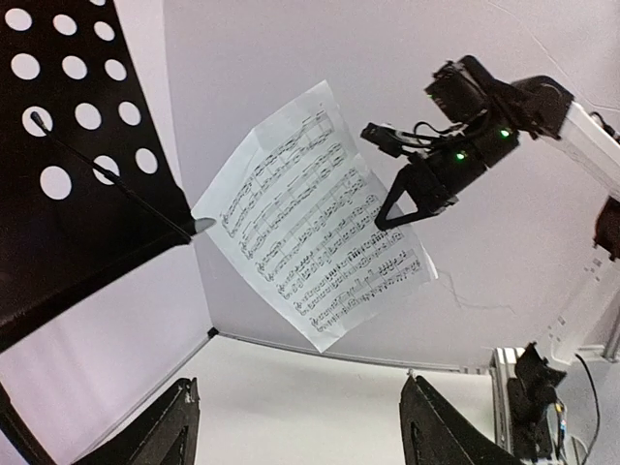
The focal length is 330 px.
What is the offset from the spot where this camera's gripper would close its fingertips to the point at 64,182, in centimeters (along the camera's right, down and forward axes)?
(-15.2, -8.1, 8.1)

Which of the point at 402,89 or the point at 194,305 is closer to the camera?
the point at 402,89

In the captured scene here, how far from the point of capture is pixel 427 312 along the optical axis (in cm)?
66.0

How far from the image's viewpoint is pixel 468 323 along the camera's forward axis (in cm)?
63.2

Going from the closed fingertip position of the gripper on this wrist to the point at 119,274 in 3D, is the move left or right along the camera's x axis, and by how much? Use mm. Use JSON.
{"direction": "left", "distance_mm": 123}

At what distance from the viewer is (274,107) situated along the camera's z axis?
2.151 ft

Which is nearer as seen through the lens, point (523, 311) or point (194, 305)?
point (523, 311)

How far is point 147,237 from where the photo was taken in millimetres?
228

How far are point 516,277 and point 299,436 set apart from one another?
0.523 m

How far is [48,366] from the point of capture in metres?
0.440

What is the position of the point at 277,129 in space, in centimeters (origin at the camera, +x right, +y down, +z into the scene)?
(-2.4, -10.3, 33.9)

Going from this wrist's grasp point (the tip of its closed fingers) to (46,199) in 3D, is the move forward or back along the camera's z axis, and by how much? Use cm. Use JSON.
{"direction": "forward", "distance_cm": 6.8}

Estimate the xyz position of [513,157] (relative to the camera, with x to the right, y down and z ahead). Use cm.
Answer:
(38.9, -12.7, 50.7)

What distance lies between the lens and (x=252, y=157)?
332 mm

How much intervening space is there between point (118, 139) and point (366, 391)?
0.629 meters

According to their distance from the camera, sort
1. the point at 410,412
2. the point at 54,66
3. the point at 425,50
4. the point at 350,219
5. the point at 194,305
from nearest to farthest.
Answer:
the point at 410,412 < the point at 54,66 < the point at 350,219 < the point at 425,50 < the point at 194,305

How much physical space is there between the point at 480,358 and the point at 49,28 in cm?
88.5

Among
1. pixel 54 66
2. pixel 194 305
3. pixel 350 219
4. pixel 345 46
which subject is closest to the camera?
pixel 54 66

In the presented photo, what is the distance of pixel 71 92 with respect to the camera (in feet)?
0.600

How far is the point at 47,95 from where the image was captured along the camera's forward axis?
0.166m

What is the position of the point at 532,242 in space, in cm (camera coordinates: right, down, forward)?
(45.3, 3.0, 53.6)

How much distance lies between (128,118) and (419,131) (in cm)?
49.7

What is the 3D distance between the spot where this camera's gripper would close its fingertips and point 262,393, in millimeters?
630

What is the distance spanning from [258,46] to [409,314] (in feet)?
2.166

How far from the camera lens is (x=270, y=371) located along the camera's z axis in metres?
0.712

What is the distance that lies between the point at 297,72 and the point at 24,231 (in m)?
0.584
